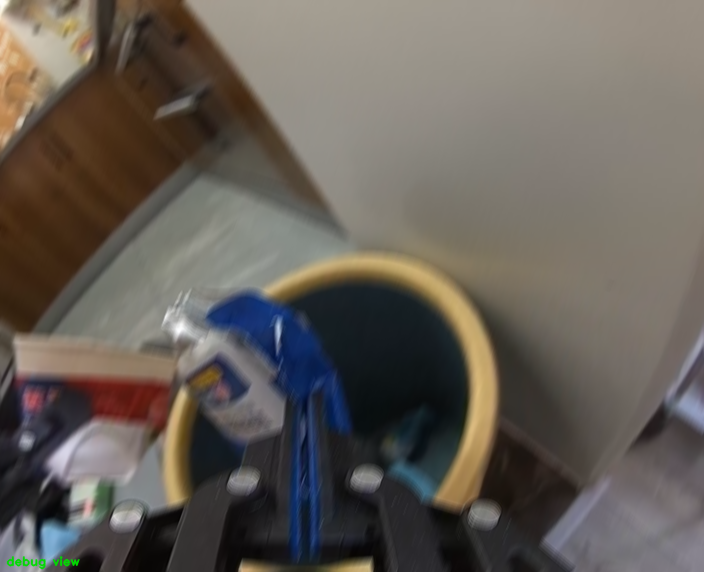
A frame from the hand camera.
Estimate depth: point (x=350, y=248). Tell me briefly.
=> Point (x=350, y=248) lies at roughly 30in from the camera.
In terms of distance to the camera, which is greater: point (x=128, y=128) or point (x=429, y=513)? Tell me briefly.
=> Measured from the camera, the farther of point (x=128, y=128) and point (x=429, y=513) is point (x=128, y=128).
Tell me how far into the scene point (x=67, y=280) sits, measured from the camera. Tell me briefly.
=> Measured from the camera, point (x=67, y=280) is 55in away.
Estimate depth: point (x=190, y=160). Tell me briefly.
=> In camera coordinates, point (x=190, y=160) has a depth of 59in.
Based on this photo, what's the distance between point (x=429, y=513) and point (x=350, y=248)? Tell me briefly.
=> The segment joining point (x=429, y=513) and point (x=350, y=248) has a length of 28in.
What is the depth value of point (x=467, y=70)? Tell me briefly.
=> Point (x=467, y=70) appears at a camera distance of 5in.
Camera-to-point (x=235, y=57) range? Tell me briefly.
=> Point (x=235, y=57) sits 9in from the camera.
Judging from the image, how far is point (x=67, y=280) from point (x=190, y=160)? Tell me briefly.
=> The vector from point (x=67, y=280) to point (x=190, y=160) has a length of 32in.
